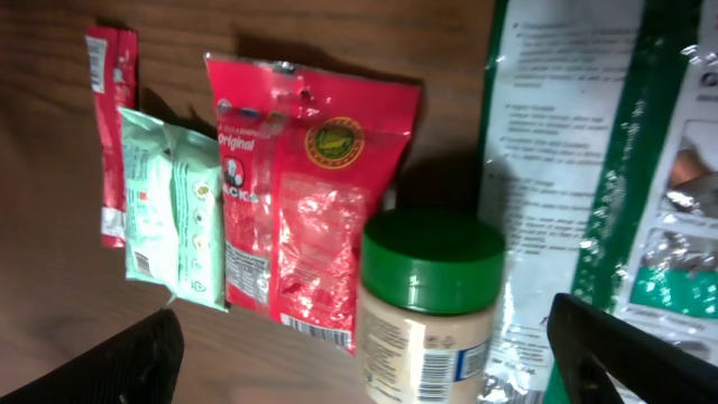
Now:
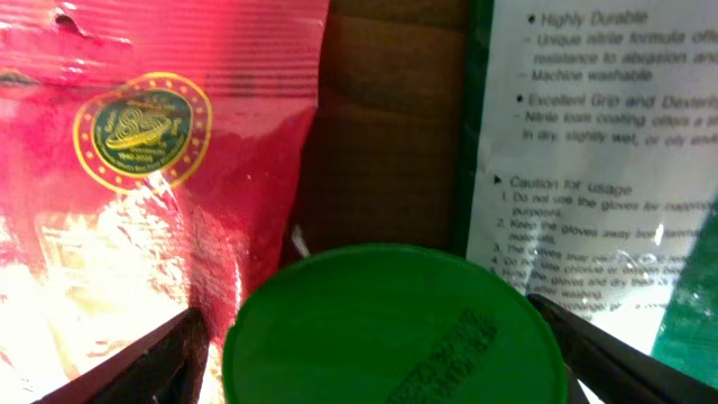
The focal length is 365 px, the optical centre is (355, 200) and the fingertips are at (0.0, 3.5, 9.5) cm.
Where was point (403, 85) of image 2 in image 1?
[450, 129]
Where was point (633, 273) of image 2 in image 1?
[560, 229]
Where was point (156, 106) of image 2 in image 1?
[340, 131]
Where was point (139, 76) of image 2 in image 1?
[333, 117]
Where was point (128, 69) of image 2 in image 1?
[329, 114]
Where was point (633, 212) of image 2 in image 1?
[555, 195]
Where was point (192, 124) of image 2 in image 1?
[355, 140]
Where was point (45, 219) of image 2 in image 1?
[285, 175]
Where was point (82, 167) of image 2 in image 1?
[307, 154]
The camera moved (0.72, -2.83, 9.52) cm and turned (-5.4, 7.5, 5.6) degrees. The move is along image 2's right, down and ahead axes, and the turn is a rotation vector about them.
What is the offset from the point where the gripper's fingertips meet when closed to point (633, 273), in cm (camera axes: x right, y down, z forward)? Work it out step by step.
Same point in image 1: (560, 229)
Lens distortion: small
With the camera's turn undone = (560, 229) rotated by (5.4, -7.5, -5.6) degrees = (501, 177)
Parallax in x = 501 - 633 = -132 px
Pixels from centre = 501 - 355 = 146 px
Depth = (focal length * move right - pixels from centre * move ahead) / parallax = (365 * 0.72 - 146 * 9.52) / (-132) = (262.8 - 1389.92) / (-132) = -1127.12 / (-132) = 8.5 cm
Right of the camera = (x - centre x) * depth / focal length = (633 - 355) * 8.5 / 365 = 6.5 cm
Down from the camera = (y - centre y) * depth / focal length = (273 - 200) * 8.5 / 365 = 1.7 cm
From the fingertips = (right, down, depth) - fingertips = (6.5, 1.7, 8.5) - (0.0, 3.5, 9.5) = (6.5, -1.8, -1.0) cm
Would the fingertips close on that exact spot? no
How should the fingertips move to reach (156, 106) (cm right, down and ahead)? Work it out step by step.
Same point in image 1: (340, 131)
Lens distortion: small
With the camera's turn undone = (340, 131) rotated by (5.4, -7.5, -5.6) degrees = (282, 98)
Parallax in x = 282 - 156 = 126 px
Pixels from centre = 282 - 355 = -73 px
Depth = (focal length * move right - pixels from centre * move ahead) / parallax = (365 * 0.72 - (-73) * 9.52) / 126 = (262.8 - (-694.96)) / 126 = 957.76 / 126 = 7.6 cm
Right of the camera = (x - centre x) * depth / focal length = (156 - 355) * 7.6 / 365 = -4.1 cm
Down from the camera = (y - centre y) * depth / focal length = (106 - 200) * 7.6 / 365 = -2.0 cm
From the fingertips = (right, down, depth) - fingertips = (-4.1, -2.0, 7.6) - (0.0, 3.5, 9.5) = (-4.1, -5.5, -1.9) cm
Would the fingertips close on that exact spot? no
